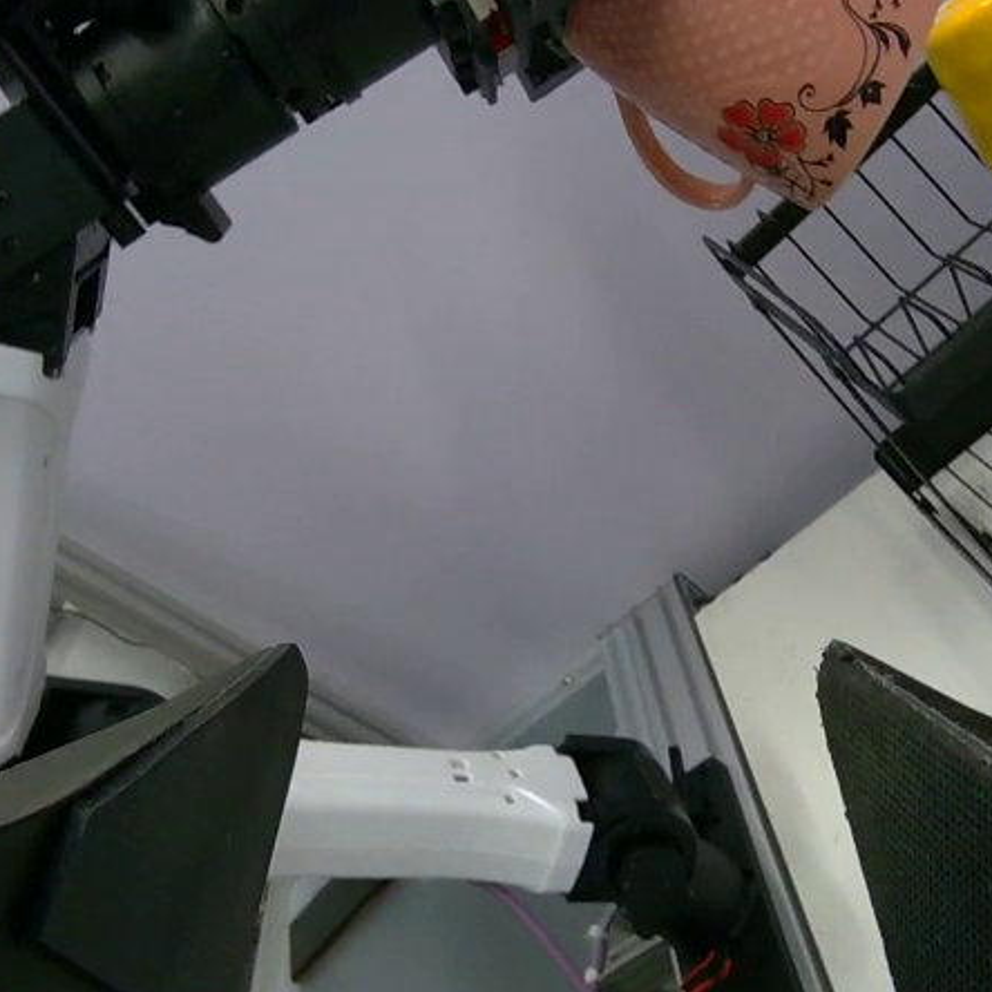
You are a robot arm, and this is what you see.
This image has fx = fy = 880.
[request] To move the mug at (783, 83) away from the middle of the image, do I slide it right or left?
[reply] right
[request] To tow the mug at (783, 83) closer to the centre of the photo, which side of it should the rope be tied to, right or left?
[reply] left
